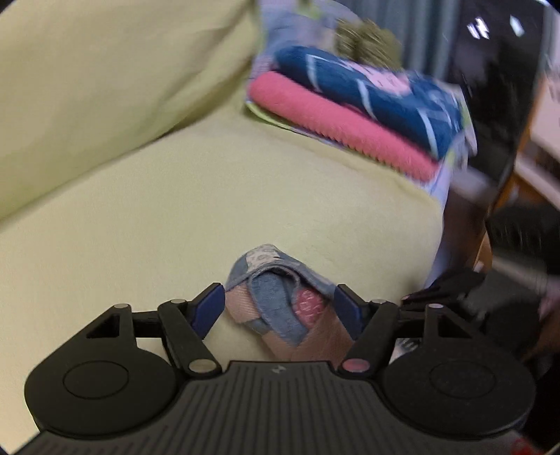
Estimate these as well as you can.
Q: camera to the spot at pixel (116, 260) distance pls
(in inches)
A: 10.2 inches.
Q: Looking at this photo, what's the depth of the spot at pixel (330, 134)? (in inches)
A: 21.7 inches.
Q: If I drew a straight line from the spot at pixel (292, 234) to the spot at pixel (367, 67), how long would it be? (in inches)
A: Best guess: 23.4 inches.
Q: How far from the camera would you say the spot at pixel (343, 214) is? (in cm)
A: I'd say 36.4 centimetres.
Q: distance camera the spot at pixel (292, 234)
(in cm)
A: It's 31.7 centimetres away.
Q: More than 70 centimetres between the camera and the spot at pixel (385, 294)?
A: no
